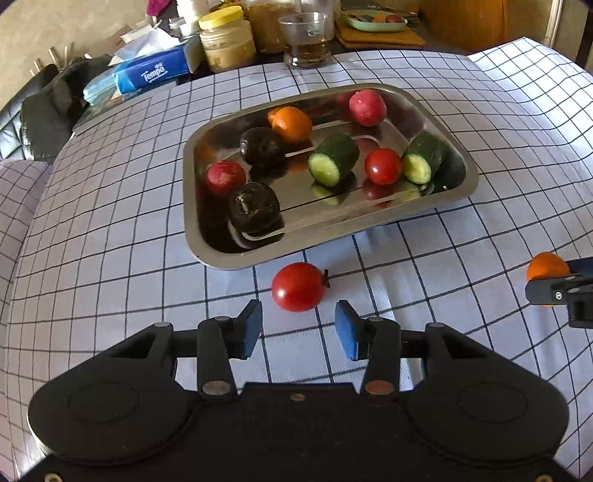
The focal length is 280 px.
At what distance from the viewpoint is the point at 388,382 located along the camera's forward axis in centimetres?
6.2

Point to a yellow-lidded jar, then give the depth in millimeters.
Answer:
[227, 39], 347 millimeters

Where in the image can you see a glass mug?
(307, 39)

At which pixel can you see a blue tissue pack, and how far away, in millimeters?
(154, 72), 377 millimeters

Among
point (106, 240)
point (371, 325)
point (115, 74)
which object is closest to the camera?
point (371, 325)

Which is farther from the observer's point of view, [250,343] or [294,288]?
[294,288]

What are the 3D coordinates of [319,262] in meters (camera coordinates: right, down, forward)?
(0.015, 0.015, 0.214)

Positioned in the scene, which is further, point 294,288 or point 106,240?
point 106,240

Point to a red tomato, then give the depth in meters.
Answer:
(299,285), 0.177 meters

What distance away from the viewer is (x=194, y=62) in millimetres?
391

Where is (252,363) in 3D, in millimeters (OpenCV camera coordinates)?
(-33, 85, 178)

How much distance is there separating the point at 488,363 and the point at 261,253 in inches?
5.93

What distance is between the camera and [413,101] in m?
0.262

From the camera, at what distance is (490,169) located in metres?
0.246

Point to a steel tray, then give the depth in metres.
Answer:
(222, 256), 0.187 metres

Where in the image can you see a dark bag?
[55,99]

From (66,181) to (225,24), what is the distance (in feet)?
1.181

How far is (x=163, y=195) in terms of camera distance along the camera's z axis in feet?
0.886

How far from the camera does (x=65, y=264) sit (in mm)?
240

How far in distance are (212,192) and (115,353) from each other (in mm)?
188

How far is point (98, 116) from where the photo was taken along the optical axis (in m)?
0.383

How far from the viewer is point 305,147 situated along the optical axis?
0.918ft

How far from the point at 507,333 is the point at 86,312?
0.378 m
